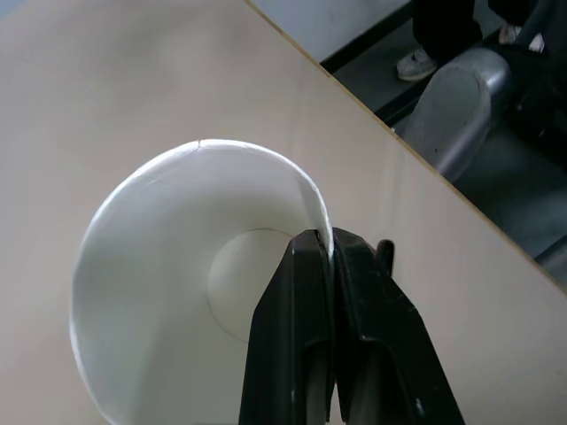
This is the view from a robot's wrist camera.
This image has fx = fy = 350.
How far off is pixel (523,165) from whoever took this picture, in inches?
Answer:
About 35.7 in.
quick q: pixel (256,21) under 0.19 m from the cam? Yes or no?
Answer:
No.
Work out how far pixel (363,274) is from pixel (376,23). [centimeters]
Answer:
About 122.0 cm.
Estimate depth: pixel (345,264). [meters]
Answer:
About 0.071 m.
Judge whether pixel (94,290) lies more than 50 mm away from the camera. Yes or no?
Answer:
Yes.
